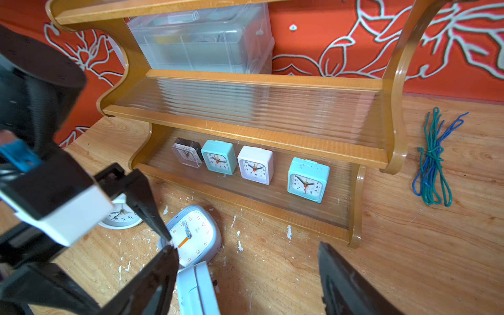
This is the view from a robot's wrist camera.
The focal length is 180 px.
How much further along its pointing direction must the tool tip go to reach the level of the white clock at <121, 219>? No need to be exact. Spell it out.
nineteen centimetres
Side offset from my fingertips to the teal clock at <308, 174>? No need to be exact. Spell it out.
ten centimetres to the right
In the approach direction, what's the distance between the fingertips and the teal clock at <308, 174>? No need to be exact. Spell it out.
eighteen centimetres
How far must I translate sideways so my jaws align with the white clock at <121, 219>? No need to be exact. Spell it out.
twenty-five centimetres to the left
